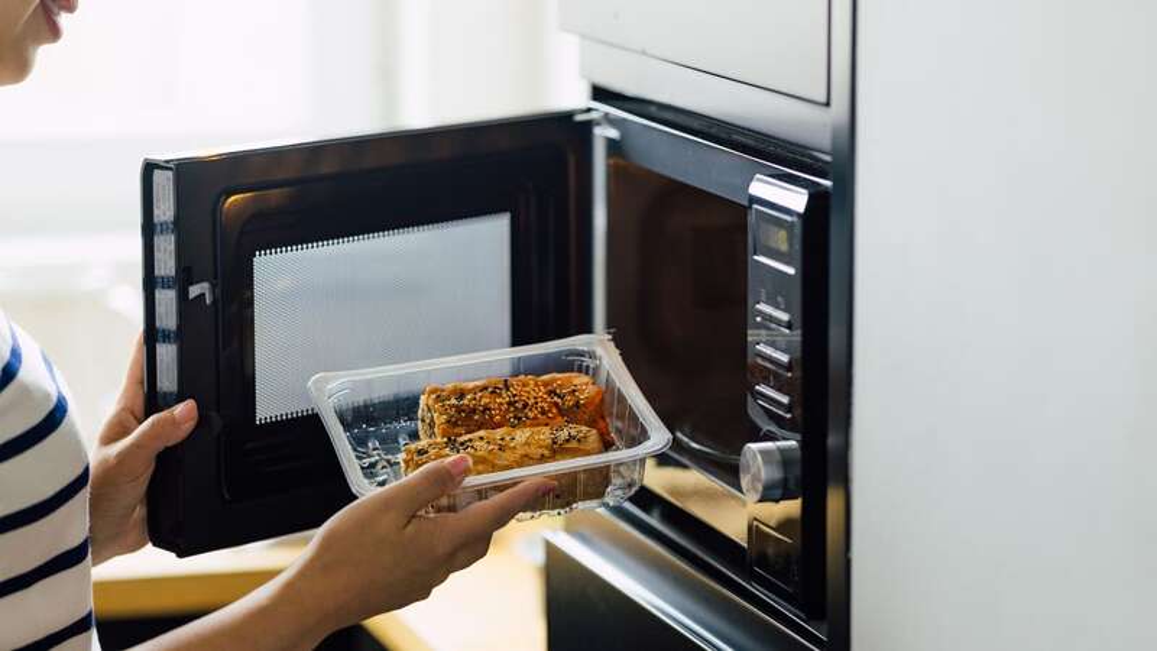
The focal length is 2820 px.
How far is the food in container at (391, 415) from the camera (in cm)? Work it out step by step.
Edge pixels: (338, 460), (657, 413)
True span ~ 21.9 cm
Apparent span = sqrt((657 - 338)**2 + (460 - 413)**2) = 322 px
Distance from the camera = focal length * true span / apparent span = 2820 * 21.9 / 322 = 191.8 cm
